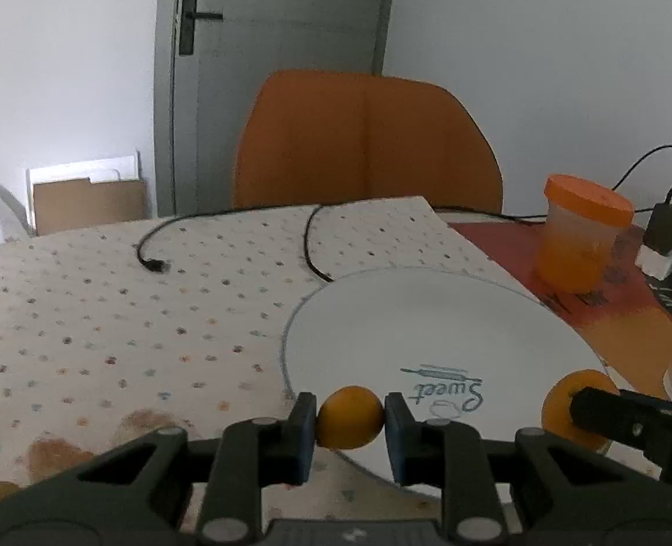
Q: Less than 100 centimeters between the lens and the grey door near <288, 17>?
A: No
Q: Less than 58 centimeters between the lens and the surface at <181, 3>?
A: No
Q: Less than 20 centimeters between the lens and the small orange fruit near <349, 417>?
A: Yes
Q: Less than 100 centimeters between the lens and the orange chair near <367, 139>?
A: Yes
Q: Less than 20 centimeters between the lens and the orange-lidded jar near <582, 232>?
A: No
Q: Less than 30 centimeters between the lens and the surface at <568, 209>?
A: No
